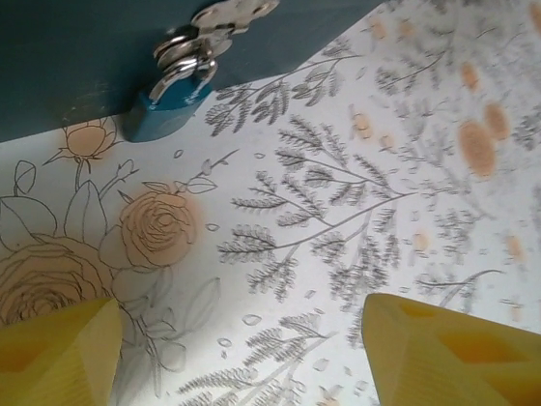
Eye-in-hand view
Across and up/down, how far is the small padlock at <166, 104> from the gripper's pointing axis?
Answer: left by 2.3 cm, then up by 4.1 cm
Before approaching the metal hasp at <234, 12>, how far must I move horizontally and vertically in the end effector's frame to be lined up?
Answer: left by 0.2 cm, then up by 6.8 cm
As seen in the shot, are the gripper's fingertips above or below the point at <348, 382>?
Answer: above
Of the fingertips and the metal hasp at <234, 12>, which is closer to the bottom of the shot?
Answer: the fingertips
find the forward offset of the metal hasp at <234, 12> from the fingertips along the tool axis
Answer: about 2.2 cm
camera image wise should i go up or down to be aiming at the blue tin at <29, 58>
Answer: up
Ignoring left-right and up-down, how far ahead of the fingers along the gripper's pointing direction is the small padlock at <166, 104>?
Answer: about 4.3 cm
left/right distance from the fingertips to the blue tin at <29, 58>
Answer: left by 4.1 cm
